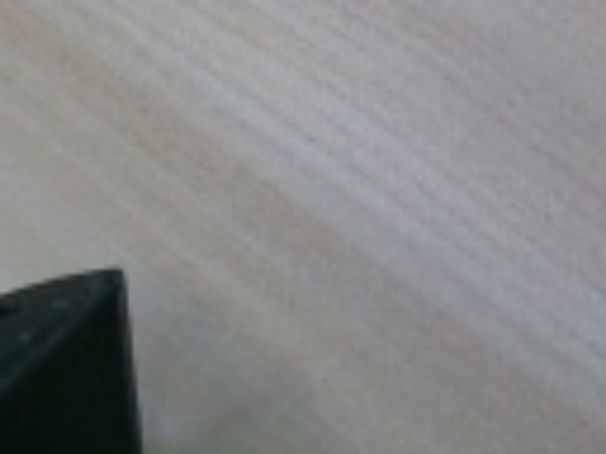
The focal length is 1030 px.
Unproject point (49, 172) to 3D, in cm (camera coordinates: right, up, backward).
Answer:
(-2.7, 0.6, -12.4)

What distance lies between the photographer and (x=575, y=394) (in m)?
0.100

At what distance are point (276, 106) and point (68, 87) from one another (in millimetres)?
25

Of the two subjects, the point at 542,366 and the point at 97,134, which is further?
the point at 97,134

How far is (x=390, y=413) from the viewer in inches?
4.07

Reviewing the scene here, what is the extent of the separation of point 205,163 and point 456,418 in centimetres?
4.1

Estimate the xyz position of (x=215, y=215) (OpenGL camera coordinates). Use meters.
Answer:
(-0.009, 0.001, -0.117)

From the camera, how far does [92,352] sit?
7.7cm

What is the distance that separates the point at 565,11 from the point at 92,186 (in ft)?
0.191

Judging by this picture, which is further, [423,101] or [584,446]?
[423,101]

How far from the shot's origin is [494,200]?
0.365 ft

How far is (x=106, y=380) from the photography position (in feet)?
0.266

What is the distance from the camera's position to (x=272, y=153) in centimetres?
11.9

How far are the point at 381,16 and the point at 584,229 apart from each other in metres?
0.037

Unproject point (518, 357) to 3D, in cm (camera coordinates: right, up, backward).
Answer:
(2.2, -1.3, -10.3)

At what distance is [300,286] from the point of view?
0.365ft

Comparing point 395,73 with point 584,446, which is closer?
point 584,446

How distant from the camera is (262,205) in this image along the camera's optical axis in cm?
11.6

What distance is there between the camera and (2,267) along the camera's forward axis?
0.119 m
